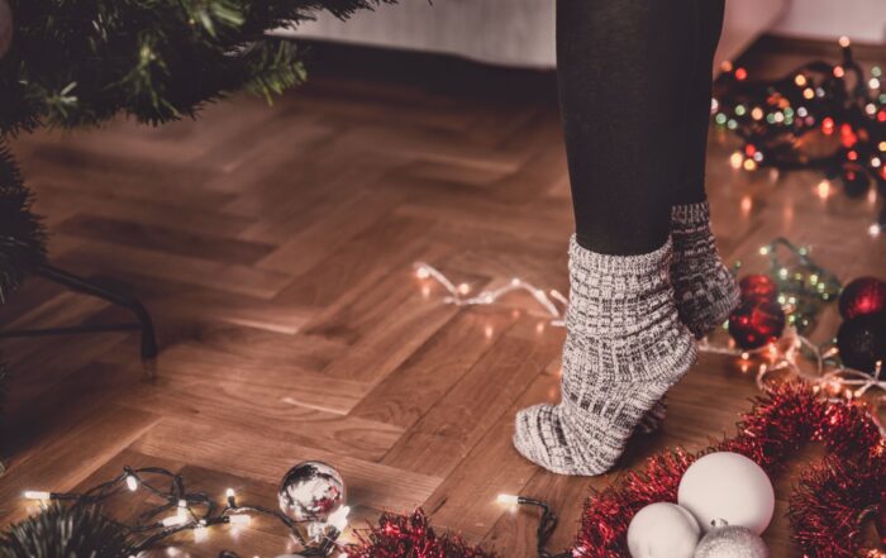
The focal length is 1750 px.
Estimate how far from the lens the gray knit sock at 608,361 is. Report lengths in feet. Just the number.
Answer:
5.3
How far does the ribbed sock cuff at 619,261 sit from the red ornament ball at 756,323 (feet)? Just the number.
Answer:
1.2
Measure the spot at pixel 614,39 to the shiny bauble at 728,492, straight line. Report lengths in feet. Just the number.
Answer:
1.3
Along the viewing direction, how far away is the ribbed sock cuff at 619,261 (feet)? Just the number.
Answer:
5.1
Range to the spot at pixel 614,39 (feet)? Just the number.
Answer:
4.8
What depth does the camera see the tangled light strand at 191,511 at (feet)? Just the number.
Answer:
5.4
From this vantage point, how far off is the silver mirrored ornament at 311,491 (feet)? Just the number.
Answer:
5.0
